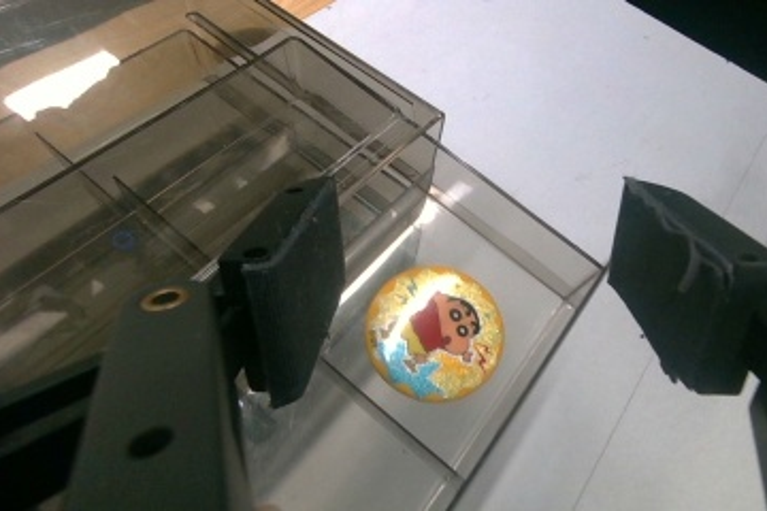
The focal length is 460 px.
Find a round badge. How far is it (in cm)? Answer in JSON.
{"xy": [433, 318], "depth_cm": 14.4}
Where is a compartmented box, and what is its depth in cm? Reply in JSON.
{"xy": [386, 452], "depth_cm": 19.5}
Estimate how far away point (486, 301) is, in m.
0.150
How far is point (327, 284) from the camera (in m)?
0.102
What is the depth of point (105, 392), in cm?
5.7
